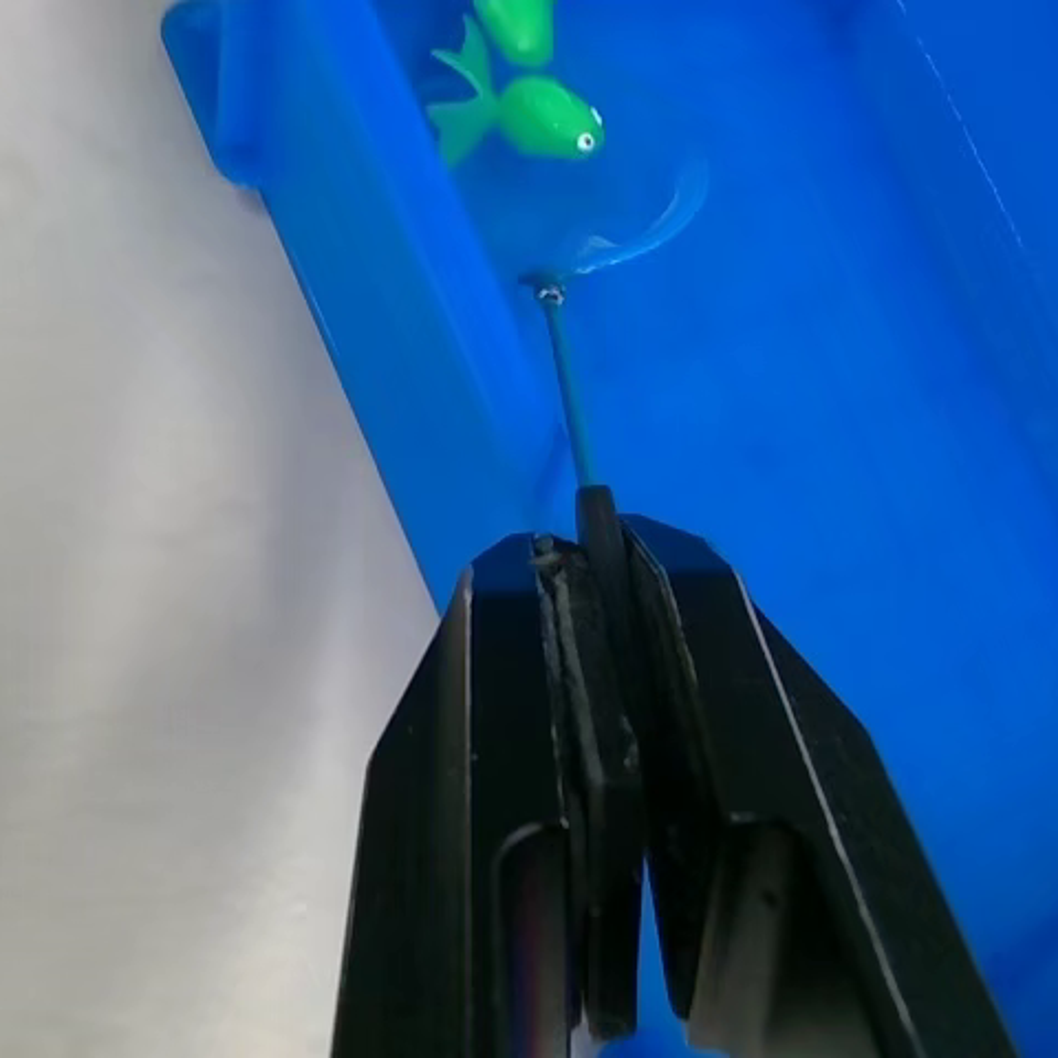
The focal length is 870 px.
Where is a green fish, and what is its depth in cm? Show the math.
Location: (514, 38)
Endpoints: (490, 34), (552, 34)
Size in pixels = 552 − 490 = 62 px
Physical size ≈ 1.3 cm
Depth = focal length × physical size / size in pixels = 870 × 1.3 / 62 = 18.2 cm
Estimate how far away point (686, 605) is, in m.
0.072
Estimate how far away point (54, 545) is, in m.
0.156
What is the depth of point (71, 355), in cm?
16.5
